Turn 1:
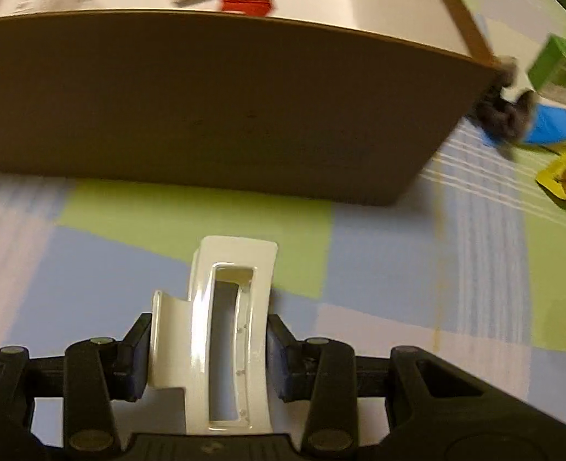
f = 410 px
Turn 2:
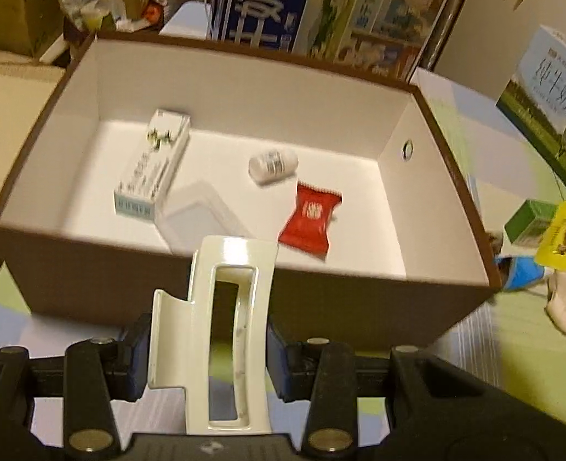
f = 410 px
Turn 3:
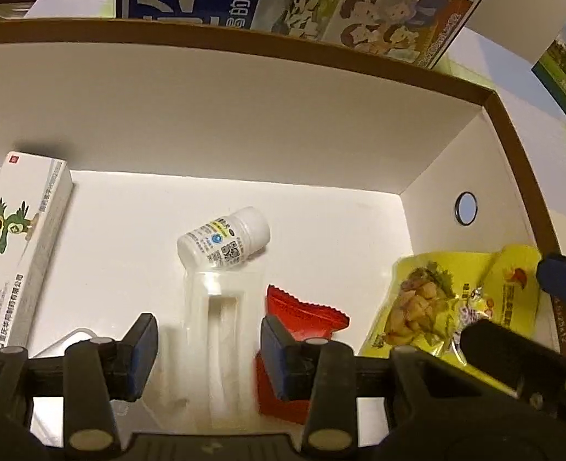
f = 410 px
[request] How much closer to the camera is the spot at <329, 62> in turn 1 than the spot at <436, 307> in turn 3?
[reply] 6.8 cm
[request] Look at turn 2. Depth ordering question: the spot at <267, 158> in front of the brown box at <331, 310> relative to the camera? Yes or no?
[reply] no
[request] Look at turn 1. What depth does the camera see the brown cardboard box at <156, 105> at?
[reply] around 15.9 cm
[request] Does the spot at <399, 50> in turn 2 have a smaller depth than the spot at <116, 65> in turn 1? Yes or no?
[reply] no
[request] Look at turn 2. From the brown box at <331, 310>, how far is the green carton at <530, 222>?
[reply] around 34.2 cm
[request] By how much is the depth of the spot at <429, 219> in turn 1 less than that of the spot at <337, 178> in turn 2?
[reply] 21.2 cm
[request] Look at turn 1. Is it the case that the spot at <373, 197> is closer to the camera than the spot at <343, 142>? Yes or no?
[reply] no
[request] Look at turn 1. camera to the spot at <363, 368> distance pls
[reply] around 10.4 cm
